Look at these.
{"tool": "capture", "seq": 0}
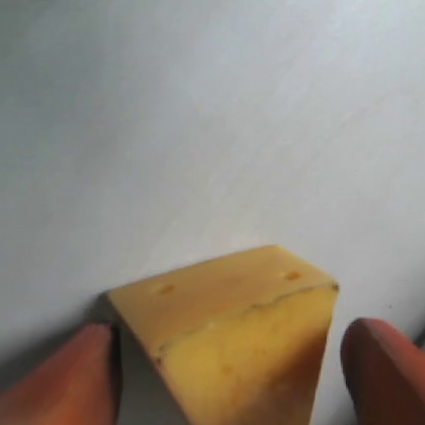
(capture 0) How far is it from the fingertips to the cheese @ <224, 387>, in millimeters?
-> 13 mm
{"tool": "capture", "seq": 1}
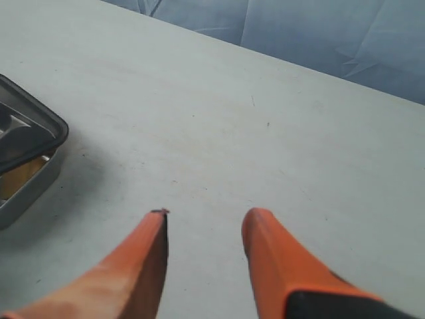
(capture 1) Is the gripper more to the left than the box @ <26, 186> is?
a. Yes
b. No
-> b
